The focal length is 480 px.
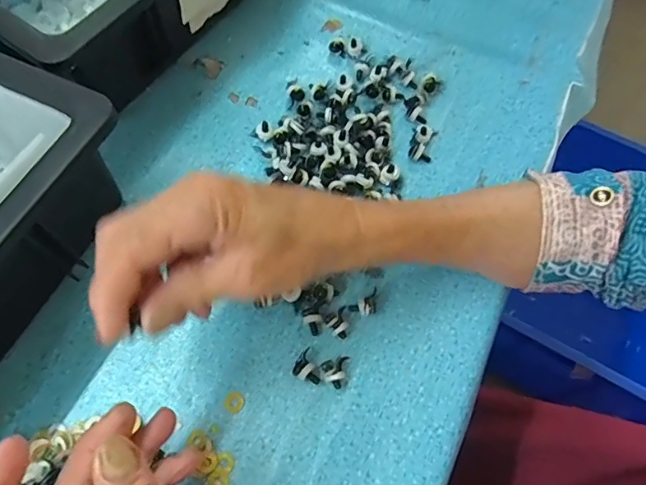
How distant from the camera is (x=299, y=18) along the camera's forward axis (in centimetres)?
42.4

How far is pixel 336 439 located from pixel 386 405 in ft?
0.118

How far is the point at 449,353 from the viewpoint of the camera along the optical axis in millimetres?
302

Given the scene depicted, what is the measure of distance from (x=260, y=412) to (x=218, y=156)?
0.190 meters

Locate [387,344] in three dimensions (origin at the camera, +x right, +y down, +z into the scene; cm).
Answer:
(4.1, 6.5, 30.5)

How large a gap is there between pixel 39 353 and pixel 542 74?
432 mm

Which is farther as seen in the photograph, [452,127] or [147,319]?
[452,127]

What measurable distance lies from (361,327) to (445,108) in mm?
196

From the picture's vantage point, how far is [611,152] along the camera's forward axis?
0.929 meters

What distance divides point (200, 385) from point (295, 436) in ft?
0.215

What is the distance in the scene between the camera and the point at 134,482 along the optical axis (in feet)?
0.630

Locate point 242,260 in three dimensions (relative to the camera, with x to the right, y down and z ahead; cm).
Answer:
(-3.7, 0.8, 21.8)

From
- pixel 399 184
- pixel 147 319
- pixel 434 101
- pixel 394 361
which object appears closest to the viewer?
pixel 147 319

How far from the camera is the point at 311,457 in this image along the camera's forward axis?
10.86 inches

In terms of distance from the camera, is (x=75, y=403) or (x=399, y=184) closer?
(x=75, y=403)

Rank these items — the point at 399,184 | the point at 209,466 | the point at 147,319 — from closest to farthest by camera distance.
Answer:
the point at 147,319 < the point at 209,466 < the point at 399,184

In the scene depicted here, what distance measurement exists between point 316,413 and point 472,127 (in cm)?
24.9

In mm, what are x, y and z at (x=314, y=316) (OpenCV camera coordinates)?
(-6, 47, 305)

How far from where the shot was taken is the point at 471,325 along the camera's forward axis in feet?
1.018

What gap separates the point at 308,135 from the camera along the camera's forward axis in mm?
359

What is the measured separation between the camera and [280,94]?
1.279ft

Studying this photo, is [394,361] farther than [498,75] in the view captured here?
No

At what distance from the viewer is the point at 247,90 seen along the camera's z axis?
0.391 meters
